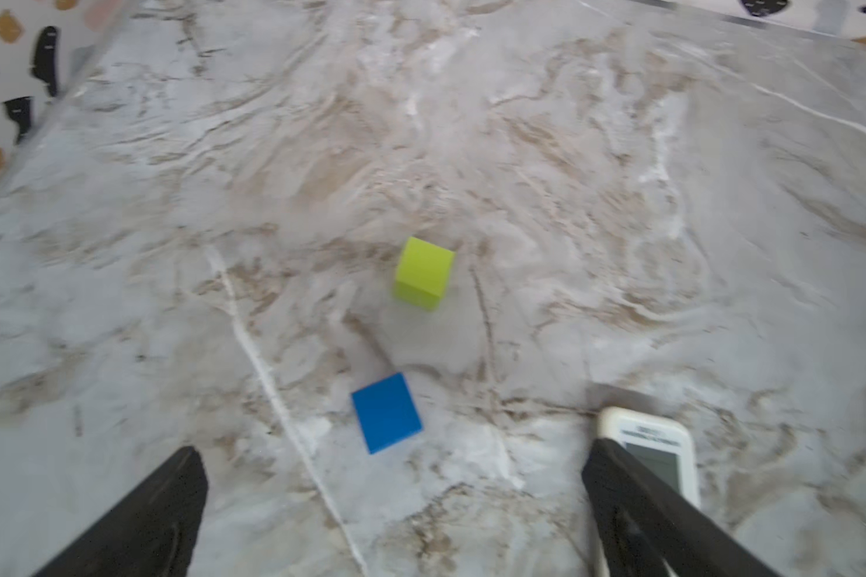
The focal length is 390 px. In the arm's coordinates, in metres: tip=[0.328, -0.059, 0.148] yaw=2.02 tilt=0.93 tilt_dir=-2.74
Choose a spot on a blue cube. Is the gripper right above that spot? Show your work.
Blue cube: at (386, 414)
Where the gripper would land: (375, 461)
Offset right in the picture ≈ 0.005 m
Offset up in the picture ≈ 0.021 m
Picture right, in the arm's axes = (cos(yaw), sin(yaw)) = (cos(2.02), sin(2.02)) = (-0.434, 0.901)
Picture up, in the arm's axes = (-sin(yaw), cos(yaw)) = (-0.901, -0.434)
Move = offset right * picture right + offset up * picture up = 0.005 * (-0.434, 0.901) + 0.021 * (-0.901, -0.434) = (-0.021, -0.005) m
New position = tip + move = (0.328, -0.059) + (-0.021, -0.005) = (0.307, -0.064) m
Length of the move = sqrt((-0.021)^2 + (-0.005)^2) = 0.022 m
Lined up (within 0.02 m)? 0.022 >= 0.02, so no
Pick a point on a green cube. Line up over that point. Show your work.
Green cube: at (424, 274)
Where the gripper would land: (375, 461)
Offset right in the picture ≈ 0.027 m
Offset up in the picture ≈ 0.093 m
Picture right, in the arm's axes = (cos(yaw), sin(yaw)) = (cos(2.02), sin(2.02)) = (-0.434, 0.901)
Picture up, in the arm's axes = (-sin(yaw), cos(yaw)) = (-0.901, -0.434)
Move = offset right * picture right + offset up * picture up = 0.027 * (-0.434, 0.901) + 0.093 * (-0.901, -0.434) = (-0.096, -0.016) m
New position = tip + move = (0.328, -0.059) + (-0.096, -0.016) = (0.232, -0.075) m
Length of the move = sqrt((-0.096)^2 + (-0.016)^2) = 0.097 m
Lined up already (within 0.02 m)? 0.097 >= 0.02, so no
